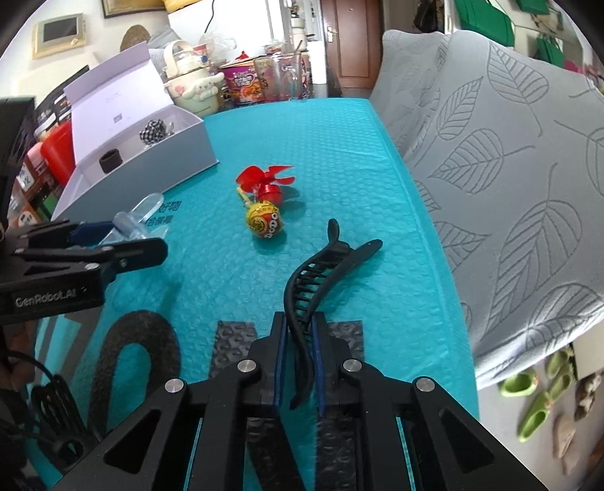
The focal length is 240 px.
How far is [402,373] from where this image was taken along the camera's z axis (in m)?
0.099

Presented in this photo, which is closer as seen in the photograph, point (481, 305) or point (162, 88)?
point (481, 305)

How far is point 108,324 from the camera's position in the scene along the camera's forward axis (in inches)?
5.27

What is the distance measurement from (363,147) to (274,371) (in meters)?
0.229

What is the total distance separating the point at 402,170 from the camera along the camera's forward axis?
197 millimetres

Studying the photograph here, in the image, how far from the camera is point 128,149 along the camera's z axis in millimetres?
331

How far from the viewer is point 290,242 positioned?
0.168 metres

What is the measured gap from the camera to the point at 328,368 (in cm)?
7.4

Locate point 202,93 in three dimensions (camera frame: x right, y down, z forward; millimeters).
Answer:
(-186, -291, 358)

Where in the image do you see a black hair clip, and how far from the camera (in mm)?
(324,263), 138 mm

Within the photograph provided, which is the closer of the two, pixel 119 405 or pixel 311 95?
pixel 119 405

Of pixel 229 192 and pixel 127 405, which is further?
pixel 229 192

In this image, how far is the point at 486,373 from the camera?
18.1cm

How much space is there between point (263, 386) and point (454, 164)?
351 millimetres

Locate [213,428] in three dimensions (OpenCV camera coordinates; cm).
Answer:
(-2.3, 4.8, 4.6)

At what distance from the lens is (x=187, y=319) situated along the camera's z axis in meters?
0.136

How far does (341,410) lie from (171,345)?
0.375 feet

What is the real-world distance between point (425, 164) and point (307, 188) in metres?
0.251
